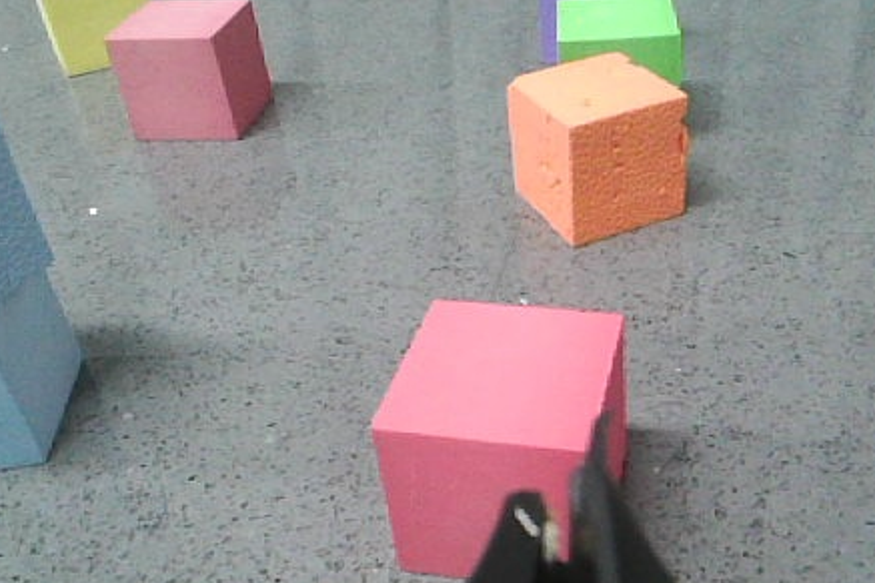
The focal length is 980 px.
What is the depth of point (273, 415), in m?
0.36
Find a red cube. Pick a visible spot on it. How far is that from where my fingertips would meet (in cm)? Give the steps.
Where the fingertips would meet: pixel (571, 564), depth ≈ 11.7 cm
Red cube: pixel (189, 65), depth ≈ 52.9 cm
Forward = object depth - fingertip depth = 52.9 - 11.7 = 41.2 cm
Right of the fingertips ≈ -19.3 cm
Down from the fingertips ≈ -15.4 cm
Distance = √(forward² + right² + down²) = √(41.2² + (-19.3)² + (-15.4)²) = 48.0 cm
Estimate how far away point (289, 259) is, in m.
0.45
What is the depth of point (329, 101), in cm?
59.1
